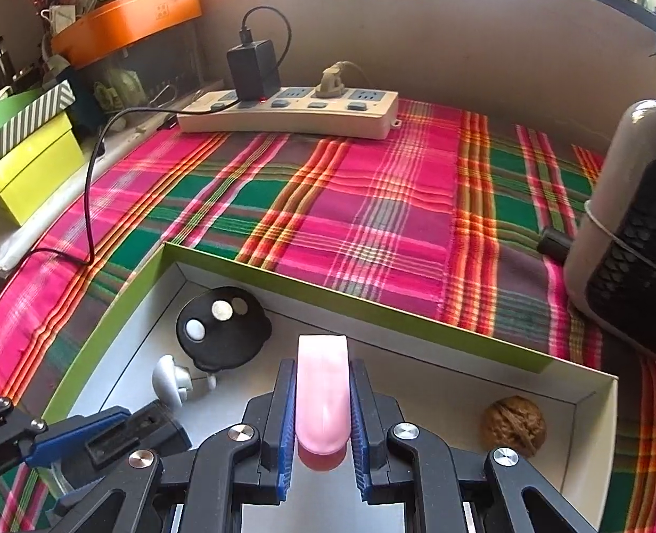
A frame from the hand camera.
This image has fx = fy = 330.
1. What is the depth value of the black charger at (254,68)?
About 28.9 cm.
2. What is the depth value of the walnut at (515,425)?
About 10.1 cm.
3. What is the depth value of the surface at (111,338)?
About 14.0 cm.
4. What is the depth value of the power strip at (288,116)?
About 29.6 cm.
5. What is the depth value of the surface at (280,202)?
About 23.3 cm.
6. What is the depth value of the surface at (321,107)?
About 28.8 cm.
